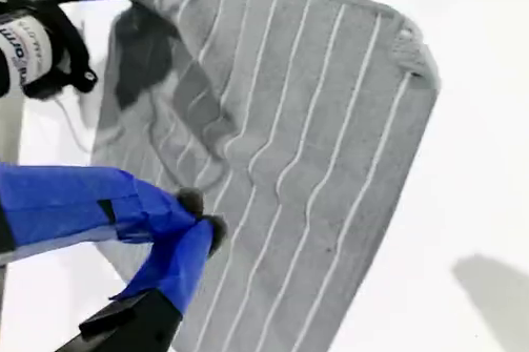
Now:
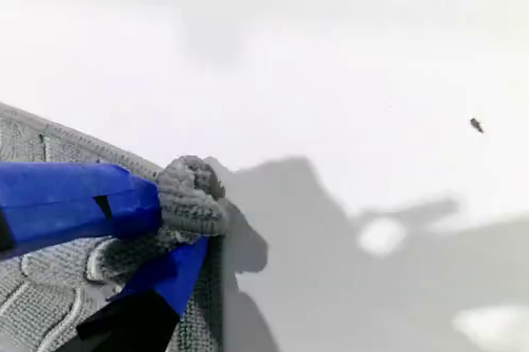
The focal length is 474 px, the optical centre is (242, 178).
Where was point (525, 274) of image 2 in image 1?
out of view
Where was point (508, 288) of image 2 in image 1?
out of view
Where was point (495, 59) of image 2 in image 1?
out of view
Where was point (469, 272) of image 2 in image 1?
out of view
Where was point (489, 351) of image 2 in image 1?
out of view
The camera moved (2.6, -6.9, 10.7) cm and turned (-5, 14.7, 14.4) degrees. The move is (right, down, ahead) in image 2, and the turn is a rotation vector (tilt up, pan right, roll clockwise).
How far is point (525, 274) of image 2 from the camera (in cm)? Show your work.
Match in image 1: out of view, so can't triangulate
Estimated depth ≈ 11.0 cm
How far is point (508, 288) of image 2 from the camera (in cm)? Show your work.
Match in image 1: out of view, so can't triangulate
Estimated depth ≈ 11.2 cm
